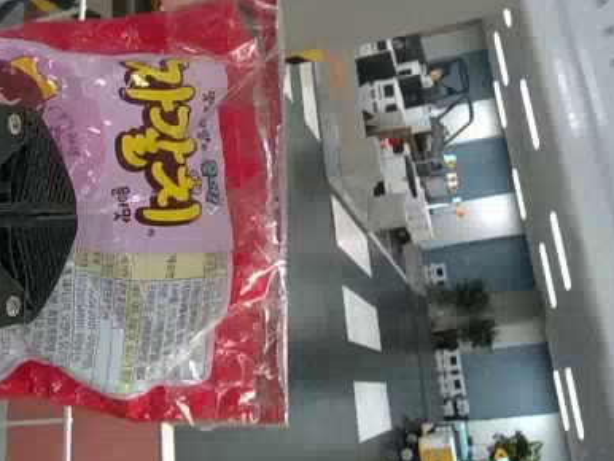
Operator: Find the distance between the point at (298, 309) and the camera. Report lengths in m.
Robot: 4.503 metres
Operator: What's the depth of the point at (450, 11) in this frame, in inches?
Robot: 85.1 inches
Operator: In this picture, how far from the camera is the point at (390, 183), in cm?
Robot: 699.7 centimetres
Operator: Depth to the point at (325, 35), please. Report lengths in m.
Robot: 2.258 metres
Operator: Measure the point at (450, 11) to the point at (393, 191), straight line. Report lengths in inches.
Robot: 190.7 inches
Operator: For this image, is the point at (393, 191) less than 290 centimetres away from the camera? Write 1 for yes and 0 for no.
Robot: 0
